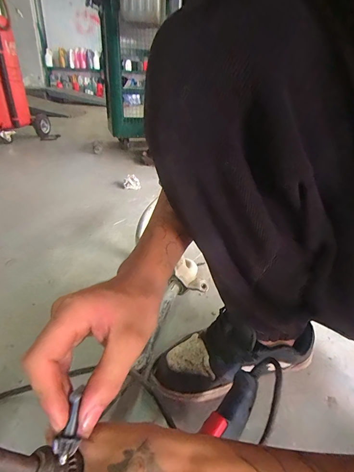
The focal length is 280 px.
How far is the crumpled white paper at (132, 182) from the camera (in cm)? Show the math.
Endpoints: (122, 183), (140, 183)
Actual size ≈ 7.6 cm
Size in pixels = 140 - 122 = 18 px
Distance = focal length · actual size / size in pixels = 280 · 7.6 / 18 = 118.2 cm
